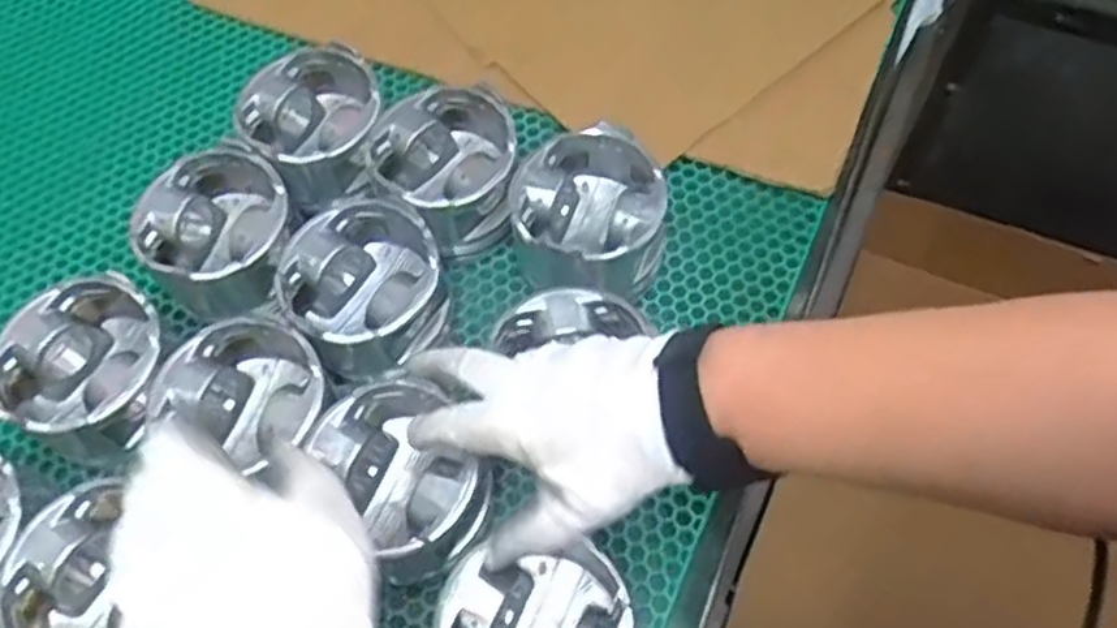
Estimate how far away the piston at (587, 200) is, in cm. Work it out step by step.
Endpoints: (603, 121), (604, 291)
Real span: about 11.6 cm
Apparent span = sqrt((604 - 603)^2 + (291 - 121)^2) = 170 px
Focal length: about 880 px
Depth = focal length * real span / apparent span = 880 * 11.6 / 170 = 60.0 cm
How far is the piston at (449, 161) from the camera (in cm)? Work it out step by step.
Endpoints: (444, 85), (444, 257)
Real span: about 12.1 cm
Apparent span = 257 - 85 = 172 px
Depth = focal length * real span / apparent span = 880 * 12.1 / 172 = 61.9 cm
